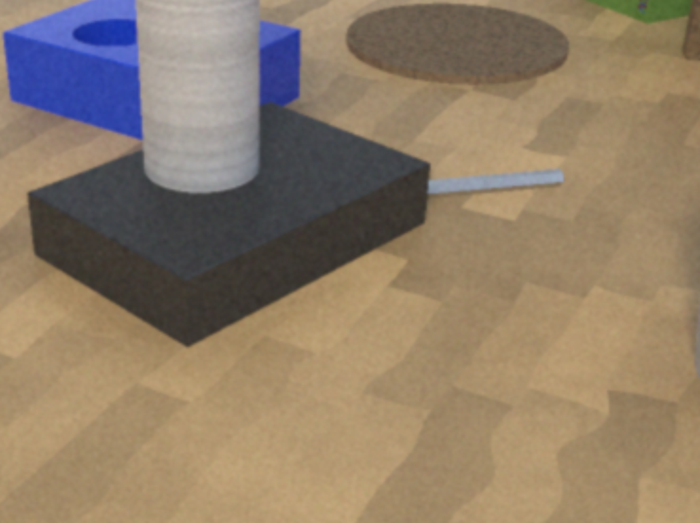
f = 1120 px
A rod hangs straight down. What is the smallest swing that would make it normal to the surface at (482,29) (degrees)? 0°.
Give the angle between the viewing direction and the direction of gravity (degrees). 60°.
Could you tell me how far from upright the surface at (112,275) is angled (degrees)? 0°.
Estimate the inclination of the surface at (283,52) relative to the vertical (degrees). 1°.
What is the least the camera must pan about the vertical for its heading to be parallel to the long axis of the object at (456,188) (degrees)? 73°.
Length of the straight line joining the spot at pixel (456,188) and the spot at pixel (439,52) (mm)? 137 mm.
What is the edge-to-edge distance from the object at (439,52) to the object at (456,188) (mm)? 94 mm.
